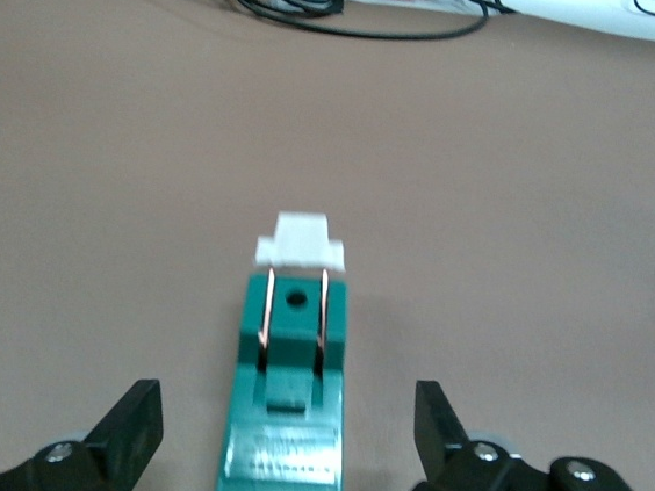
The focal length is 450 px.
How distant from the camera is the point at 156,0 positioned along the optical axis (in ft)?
1.454

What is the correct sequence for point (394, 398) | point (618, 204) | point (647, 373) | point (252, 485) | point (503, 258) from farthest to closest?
point (618, 204) > point (503, 258) > point (647, 373) > point (394, 398) > point (252, 485)

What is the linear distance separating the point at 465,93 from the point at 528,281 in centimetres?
19.8

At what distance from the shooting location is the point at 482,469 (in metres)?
0.100

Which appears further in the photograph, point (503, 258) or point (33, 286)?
point (503, 258)

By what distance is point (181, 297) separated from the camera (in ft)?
0.747

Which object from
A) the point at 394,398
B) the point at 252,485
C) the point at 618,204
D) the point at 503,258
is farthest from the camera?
the point at 618,204

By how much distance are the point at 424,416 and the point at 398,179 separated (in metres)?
0.192

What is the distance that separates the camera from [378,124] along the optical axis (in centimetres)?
34.2

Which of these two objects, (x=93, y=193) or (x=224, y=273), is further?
(x=93, y=193)

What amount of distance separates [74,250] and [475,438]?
0.724ft

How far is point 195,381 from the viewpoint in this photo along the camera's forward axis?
7.90 inches

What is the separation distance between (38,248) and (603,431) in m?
0.294

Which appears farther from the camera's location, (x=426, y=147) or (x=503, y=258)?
(x=426, y=147)

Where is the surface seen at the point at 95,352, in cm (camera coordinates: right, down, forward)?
(-10.6, 4.9, 20.5)

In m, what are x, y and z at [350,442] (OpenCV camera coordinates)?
(0.010, 0.083, 0.190)

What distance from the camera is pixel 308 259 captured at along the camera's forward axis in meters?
0.188

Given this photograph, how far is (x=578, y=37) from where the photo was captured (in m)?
0.483

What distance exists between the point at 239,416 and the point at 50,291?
0.128m

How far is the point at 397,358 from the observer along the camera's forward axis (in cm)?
21.8

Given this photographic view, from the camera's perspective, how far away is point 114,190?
0.271m

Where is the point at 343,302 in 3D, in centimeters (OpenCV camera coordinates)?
(0.6, 2.3, 17.9)

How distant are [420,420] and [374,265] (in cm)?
11.9
